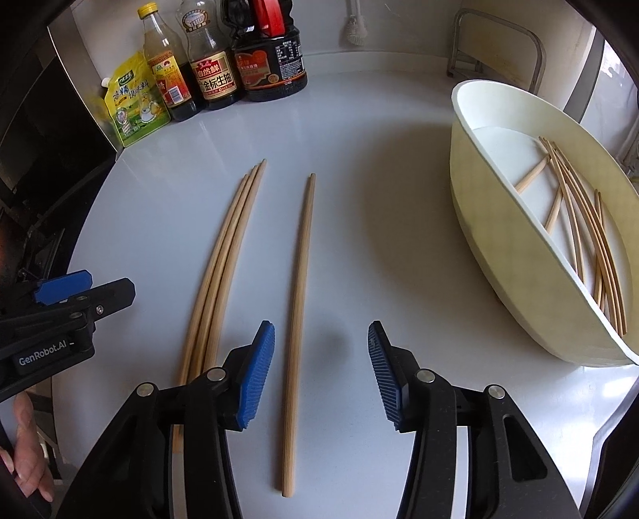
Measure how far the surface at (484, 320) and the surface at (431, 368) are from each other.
About 5.0cm, straight-line.

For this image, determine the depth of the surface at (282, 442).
Around 11.7cm.

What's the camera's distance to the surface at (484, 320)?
Close to 13.4cm.

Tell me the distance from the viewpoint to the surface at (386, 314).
It's roughly 14.5cm from the lens.

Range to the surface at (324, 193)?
Around 19.3cm.

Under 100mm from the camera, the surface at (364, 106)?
Nope.

